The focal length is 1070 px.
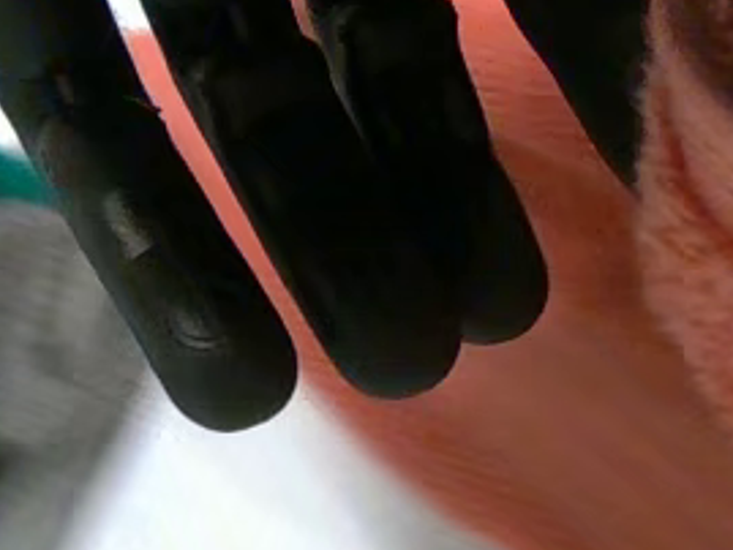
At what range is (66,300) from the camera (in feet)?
0.921

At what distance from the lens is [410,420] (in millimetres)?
215

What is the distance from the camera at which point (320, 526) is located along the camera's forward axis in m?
0.218

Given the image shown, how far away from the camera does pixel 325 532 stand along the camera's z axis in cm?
21.7

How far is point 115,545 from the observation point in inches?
10.24

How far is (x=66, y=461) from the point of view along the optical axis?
0.275 m

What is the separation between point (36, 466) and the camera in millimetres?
271
